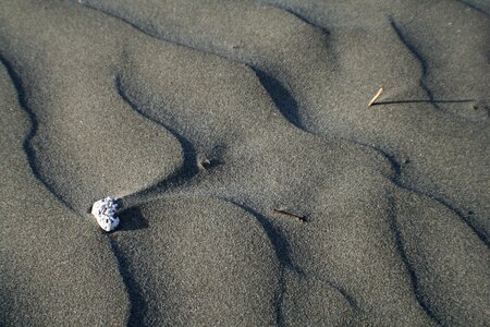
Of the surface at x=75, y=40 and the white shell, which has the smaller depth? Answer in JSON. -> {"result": "white shell"}
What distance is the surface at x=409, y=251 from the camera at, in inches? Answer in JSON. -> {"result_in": 32.6}
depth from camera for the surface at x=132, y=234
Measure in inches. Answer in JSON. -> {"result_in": 32.9}
